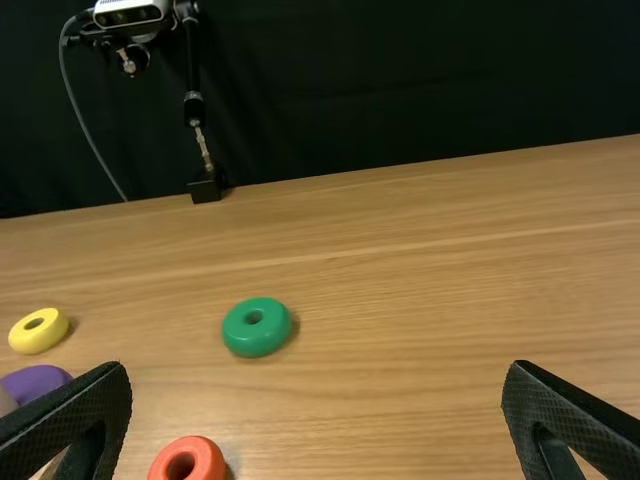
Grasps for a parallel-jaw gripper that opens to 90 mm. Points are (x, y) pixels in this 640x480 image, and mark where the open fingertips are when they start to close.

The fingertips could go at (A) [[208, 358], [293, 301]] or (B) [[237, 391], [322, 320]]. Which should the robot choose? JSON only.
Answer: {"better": "A", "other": "slips"}

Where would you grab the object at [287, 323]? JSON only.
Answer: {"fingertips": [[213, 348], [303, 316]]}

